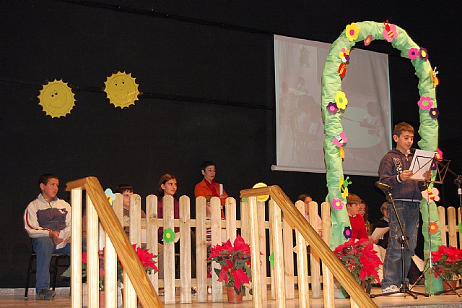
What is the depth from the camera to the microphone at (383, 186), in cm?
553.3
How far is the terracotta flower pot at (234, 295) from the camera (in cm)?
546.5
